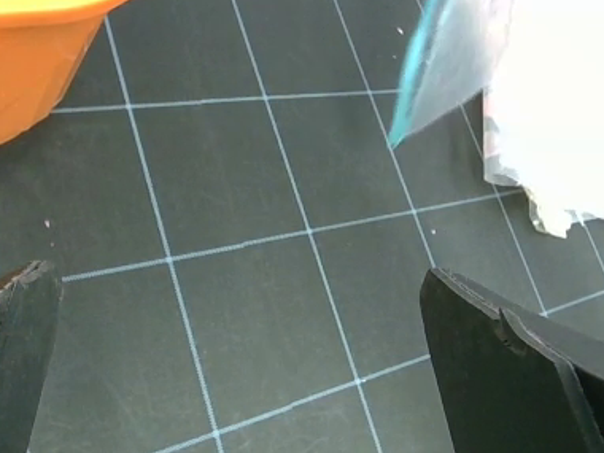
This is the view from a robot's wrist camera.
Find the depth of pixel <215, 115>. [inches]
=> 17.3 inches from the camera.
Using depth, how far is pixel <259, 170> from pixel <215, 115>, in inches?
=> Close to 2.0 inches.
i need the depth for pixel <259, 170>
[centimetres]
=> It's about 44.3 centimetres away.
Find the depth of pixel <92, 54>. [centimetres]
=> Looks like 40.5 centimetres.
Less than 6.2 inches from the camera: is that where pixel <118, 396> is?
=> no
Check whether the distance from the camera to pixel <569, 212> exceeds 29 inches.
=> no
